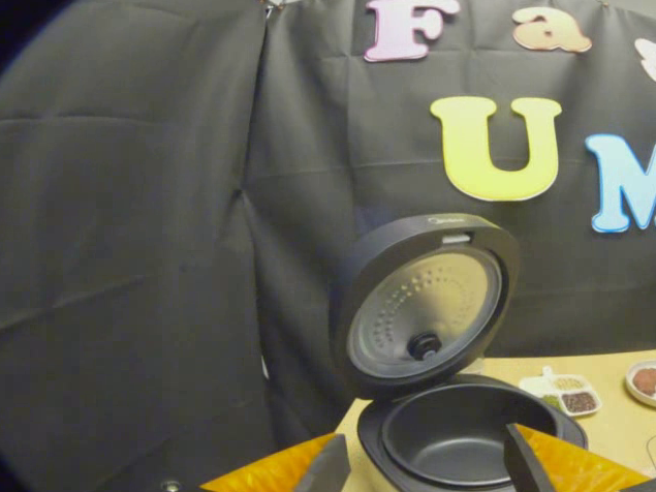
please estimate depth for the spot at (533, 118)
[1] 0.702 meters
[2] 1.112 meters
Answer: 1
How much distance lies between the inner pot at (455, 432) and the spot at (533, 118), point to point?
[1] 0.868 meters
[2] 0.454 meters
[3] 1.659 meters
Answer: 1
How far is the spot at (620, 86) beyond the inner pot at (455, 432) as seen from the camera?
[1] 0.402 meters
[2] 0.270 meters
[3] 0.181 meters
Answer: 3
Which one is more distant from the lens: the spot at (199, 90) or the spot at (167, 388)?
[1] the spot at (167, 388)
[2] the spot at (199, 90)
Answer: 2
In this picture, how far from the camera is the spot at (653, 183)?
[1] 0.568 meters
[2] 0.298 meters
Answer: 1
